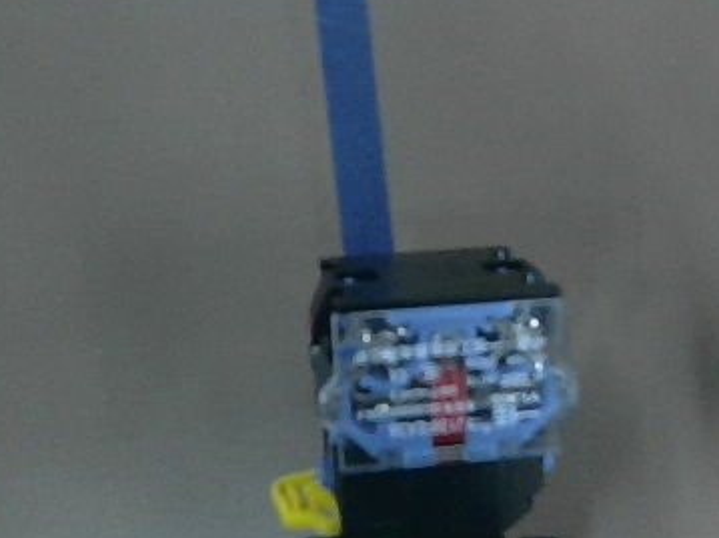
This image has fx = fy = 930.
estimated depth of the surface at column 337, row 107 (m) = 0.172
measured depth of the surface at column 279, row 69 (m) = 0.172
the surface at column 627, row 413 camera distance (m) = 0.171
sensor-to-surface at column 47, row 433 distance (m) = 0.186
the surface at column 21, row 65-the surface at column 499, row 421 closer to camera = surface at column 499, row 421
